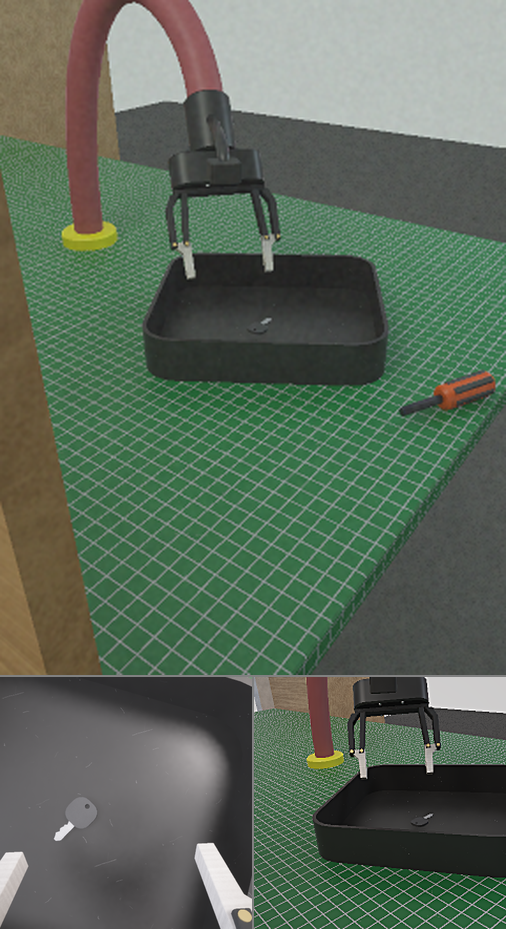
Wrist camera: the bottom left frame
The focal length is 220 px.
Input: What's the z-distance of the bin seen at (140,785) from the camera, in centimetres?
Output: 19.0 cm, roughly.
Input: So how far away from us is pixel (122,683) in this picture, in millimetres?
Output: The depth is 187 mm.
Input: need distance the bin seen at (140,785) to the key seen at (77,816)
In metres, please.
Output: Around 0.058 m.
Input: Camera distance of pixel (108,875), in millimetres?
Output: Roughly 184 mm.
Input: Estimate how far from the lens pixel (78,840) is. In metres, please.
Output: Close to 0.187 m.
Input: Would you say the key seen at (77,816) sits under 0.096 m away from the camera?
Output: No.
